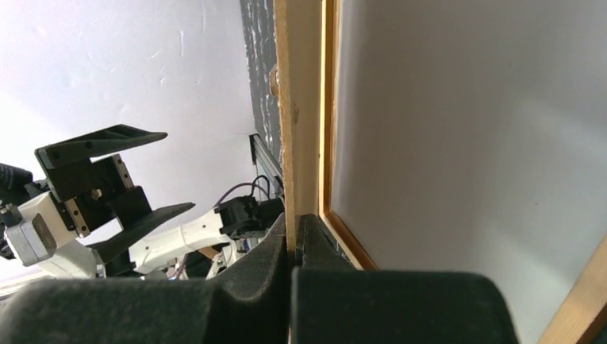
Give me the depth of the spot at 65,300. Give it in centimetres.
3.2 centimeters
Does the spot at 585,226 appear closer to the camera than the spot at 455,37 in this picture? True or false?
true
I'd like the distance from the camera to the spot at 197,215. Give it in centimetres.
104.9 centimeters
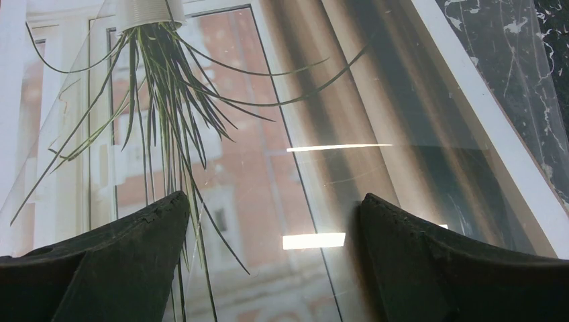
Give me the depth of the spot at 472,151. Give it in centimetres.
16.5 centimeters
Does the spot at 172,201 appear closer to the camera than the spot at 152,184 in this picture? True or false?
true
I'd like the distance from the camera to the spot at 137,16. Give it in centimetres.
20.0 centimeters
